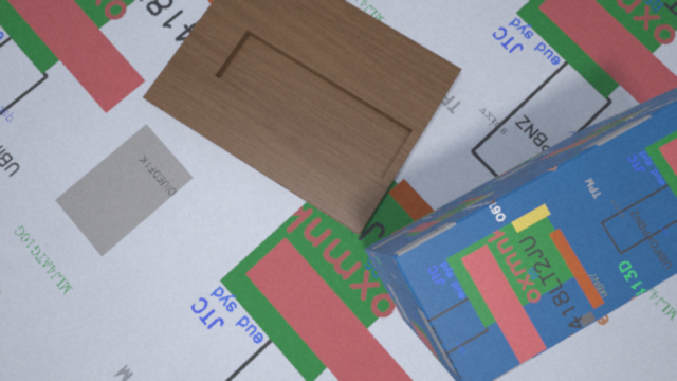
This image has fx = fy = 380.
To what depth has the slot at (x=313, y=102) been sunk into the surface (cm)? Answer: 0.7
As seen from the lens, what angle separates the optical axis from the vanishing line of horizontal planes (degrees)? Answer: 82
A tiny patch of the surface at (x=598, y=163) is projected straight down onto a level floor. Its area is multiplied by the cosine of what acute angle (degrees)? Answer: 0
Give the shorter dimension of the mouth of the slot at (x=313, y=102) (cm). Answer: 3.8
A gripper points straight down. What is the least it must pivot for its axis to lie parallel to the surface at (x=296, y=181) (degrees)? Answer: 90
